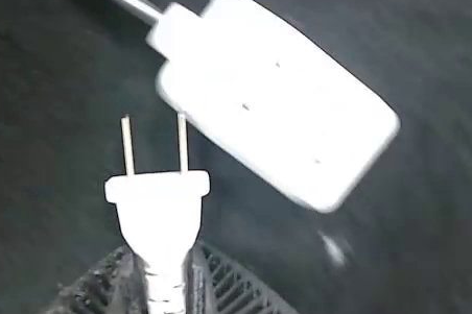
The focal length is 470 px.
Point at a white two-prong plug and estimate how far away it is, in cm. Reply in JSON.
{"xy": [158, 208], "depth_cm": 11.3}
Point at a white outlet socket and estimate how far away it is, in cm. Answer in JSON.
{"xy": [278, 98], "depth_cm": 10.5}
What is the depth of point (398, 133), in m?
0.130
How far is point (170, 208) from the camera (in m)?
0.113
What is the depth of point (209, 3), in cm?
11.7
